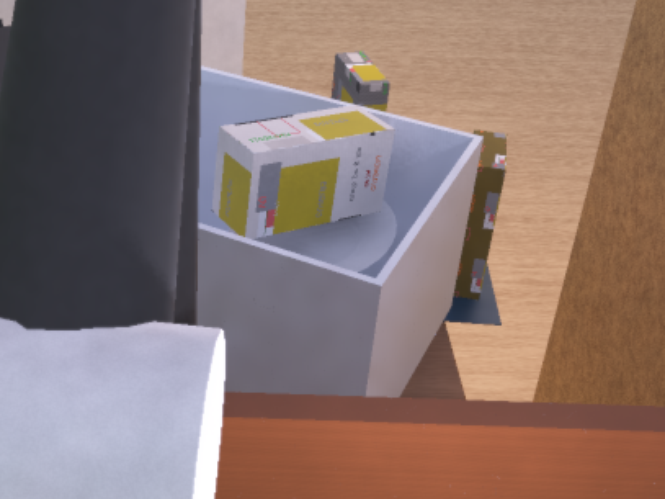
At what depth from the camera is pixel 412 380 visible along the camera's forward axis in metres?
1.15

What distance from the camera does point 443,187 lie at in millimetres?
1041

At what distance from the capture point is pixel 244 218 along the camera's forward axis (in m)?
1.05

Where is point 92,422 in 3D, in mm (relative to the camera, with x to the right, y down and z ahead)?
(-78, 57, 345)

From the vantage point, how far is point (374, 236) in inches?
44.27

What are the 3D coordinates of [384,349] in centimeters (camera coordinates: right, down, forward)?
(4.6, 9.0, 98.4)

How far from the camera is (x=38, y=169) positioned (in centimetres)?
40.0

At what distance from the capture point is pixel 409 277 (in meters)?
0.99

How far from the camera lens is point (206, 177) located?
1.29 metres

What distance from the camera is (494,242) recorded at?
8.917ft

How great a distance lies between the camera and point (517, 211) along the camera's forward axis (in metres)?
2.85

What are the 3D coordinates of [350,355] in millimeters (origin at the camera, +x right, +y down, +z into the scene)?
(15, 93, 950)
